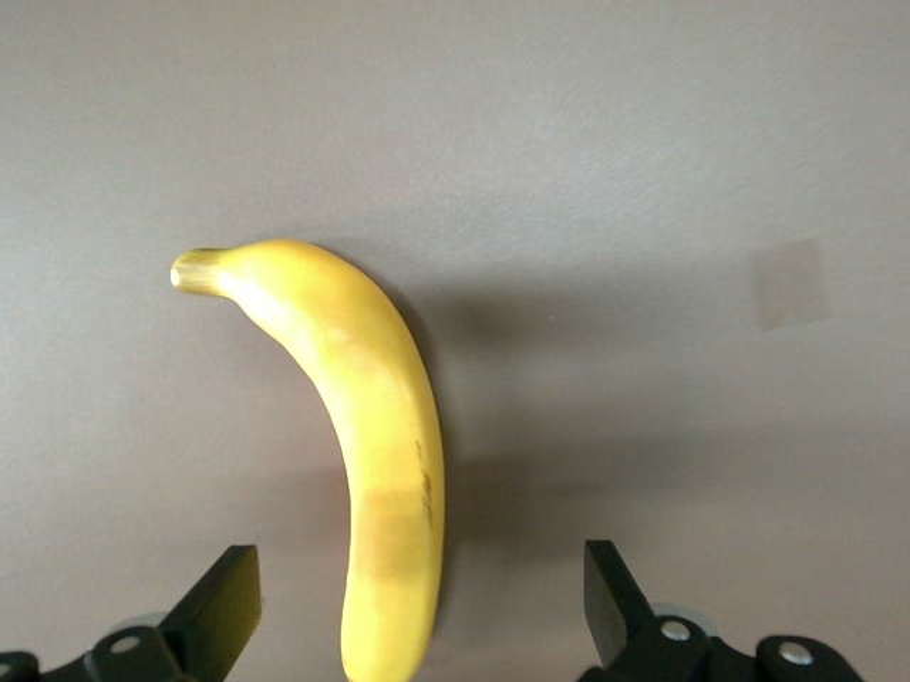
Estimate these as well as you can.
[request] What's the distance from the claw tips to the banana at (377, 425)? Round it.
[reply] 2 inches
